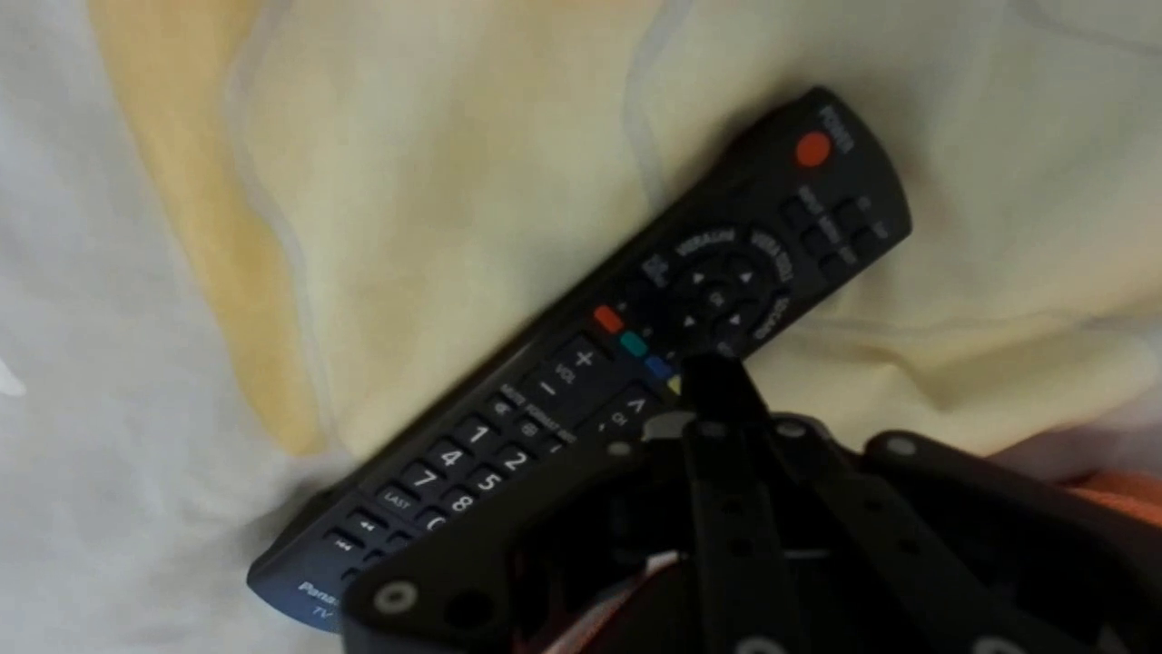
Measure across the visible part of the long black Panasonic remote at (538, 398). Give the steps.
Physical span ≈ 20.9 cm
Opposite edges: (268, 602), (878, 144)
Span in the image = √((878 - 268)² + (602 - 144)²) = 763 px
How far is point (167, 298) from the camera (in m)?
0.161
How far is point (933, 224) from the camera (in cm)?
18.1
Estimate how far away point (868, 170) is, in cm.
15.9
